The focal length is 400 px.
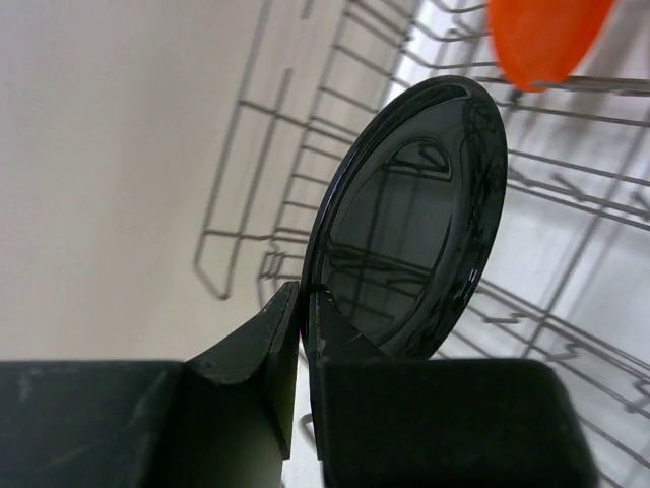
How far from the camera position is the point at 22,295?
1.356ft

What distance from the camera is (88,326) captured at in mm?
465

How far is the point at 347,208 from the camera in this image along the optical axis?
0.168 meters

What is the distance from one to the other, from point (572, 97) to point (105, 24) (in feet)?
1.396

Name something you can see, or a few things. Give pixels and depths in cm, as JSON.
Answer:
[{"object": "black plate", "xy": [411, 224], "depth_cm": 19.5}]

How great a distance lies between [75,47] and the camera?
35.0cm

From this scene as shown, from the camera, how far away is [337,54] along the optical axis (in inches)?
15.85

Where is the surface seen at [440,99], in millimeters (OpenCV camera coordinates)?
(47, -63, 164)

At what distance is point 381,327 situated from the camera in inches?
7.77

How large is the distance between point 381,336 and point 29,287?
40.4cm

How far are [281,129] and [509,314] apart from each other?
0.290 meters

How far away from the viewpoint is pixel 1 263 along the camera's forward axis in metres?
0.391

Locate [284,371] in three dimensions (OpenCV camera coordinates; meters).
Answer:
(-0.009, 0.025, 0.083)

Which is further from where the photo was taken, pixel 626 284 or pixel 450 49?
pixel 450 49

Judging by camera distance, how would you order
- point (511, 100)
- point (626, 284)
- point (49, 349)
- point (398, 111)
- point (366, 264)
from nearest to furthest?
point (398, 111) → point (366, 264) → point (626, 284) → point (511, 100) → point (49, 349)

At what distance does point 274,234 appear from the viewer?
0.443 metres

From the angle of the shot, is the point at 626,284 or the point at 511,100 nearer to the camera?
the point at 626,284

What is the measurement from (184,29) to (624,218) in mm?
428
